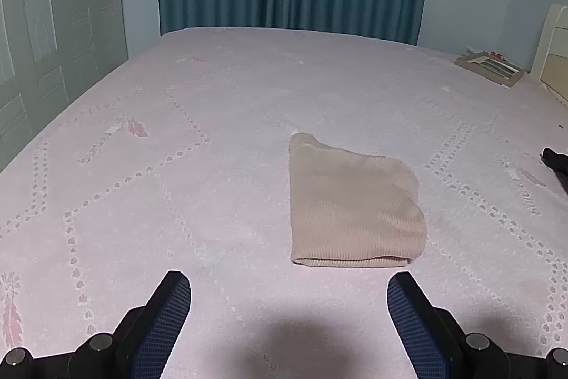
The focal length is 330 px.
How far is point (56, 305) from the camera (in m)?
0.348
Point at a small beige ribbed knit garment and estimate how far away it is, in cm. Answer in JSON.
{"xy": [356, 214], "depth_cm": 45.5}
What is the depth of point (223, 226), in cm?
49.6
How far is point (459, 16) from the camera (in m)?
1.941
